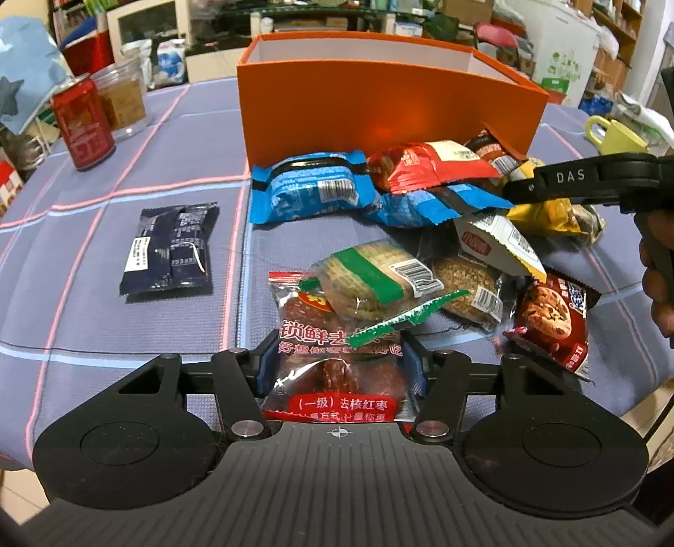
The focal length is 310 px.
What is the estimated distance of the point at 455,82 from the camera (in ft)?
0.713

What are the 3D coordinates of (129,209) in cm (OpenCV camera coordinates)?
(-19.7, -5.0, 23.6)

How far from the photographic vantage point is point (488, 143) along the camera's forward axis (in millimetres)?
220

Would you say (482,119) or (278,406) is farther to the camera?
(482,119)

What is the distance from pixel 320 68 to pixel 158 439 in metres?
0.237

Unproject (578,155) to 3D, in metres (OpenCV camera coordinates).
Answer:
(0.372, -0.172, 0.376)

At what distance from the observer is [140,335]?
6.41 inches

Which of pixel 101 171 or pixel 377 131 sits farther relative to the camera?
pixel 101 171

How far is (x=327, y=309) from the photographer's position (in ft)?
0.470

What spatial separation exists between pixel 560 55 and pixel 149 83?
7.922 feet

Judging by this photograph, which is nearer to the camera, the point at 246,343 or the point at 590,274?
the point at 246,343

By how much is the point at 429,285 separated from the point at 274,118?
7.03 inches

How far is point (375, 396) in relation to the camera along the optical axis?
115mm

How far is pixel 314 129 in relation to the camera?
0.241m

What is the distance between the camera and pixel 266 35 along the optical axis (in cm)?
29.5

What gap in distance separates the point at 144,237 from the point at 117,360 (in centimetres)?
8.7

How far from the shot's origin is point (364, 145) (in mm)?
259

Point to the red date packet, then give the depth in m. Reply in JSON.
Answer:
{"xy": [337, 357], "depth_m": 0.127}
